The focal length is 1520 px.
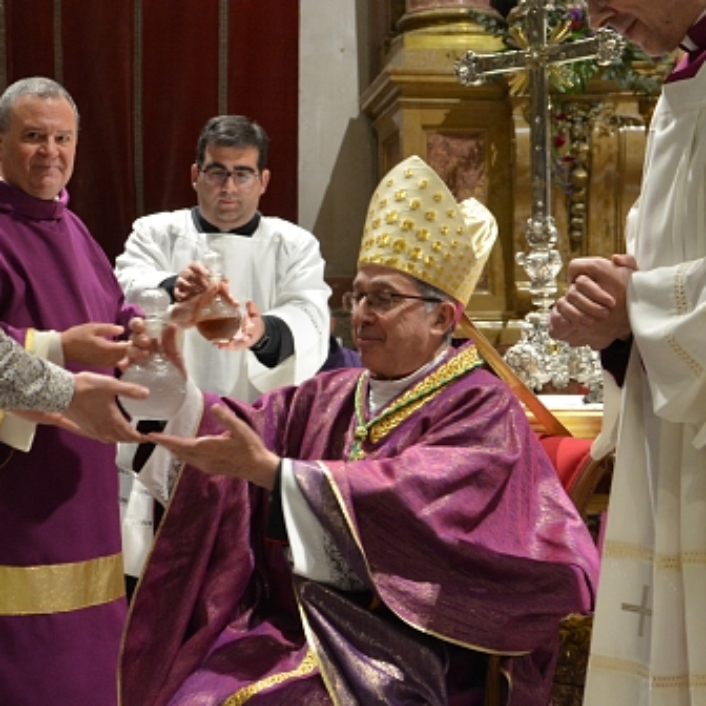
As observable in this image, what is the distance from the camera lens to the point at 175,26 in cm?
693

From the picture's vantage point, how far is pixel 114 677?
11.7 feet

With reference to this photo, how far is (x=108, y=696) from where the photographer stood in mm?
3527

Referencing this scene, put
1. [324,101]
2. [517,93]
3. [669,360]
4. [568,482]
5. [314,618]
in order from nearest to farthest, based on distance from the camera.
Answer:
[669,360], [314,618], [568,482], [517,93], [324,101]

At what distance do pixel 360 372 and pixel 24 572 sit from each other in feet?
3.23

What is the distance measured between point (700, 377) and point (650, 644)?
1.27ft

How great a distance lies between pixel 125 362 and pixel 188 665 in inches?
21.8

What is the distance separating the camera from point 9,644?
11.2 feet

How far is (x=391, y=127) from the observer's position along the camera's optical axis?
6494mm

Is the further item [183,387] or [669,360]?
[183,387]

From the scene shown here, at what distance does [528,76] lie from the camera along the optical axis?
5.06 meters

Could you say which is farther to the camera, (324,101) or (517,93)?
(324,101)

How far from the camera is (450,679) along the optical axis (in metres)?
2.72

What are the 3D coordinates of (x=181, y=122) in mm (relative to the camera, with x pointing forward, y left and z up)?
(6890, 780, 1048)

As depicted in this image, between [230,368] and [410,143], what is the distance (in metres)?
1.93

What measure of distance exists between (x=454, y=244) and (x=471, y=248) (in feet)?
0.13

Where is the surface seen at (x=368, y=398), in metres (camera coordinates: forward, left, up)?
(2.91, -0.03, -0.09)

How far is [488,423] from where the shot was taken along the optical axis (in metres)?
2.78

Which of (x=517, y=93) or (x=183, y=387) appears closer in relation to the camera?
(x=183, y=387)

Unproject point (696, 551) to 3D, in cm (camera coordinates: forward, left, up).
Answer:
(211, -47, -27)

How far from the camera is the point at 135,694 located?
2.73 metres

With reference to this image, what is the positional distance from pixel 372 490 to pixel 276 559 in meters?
0.35

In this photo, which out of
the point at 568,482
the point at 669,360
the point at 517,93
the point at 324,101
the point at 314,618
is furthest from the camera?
the point at 324,101
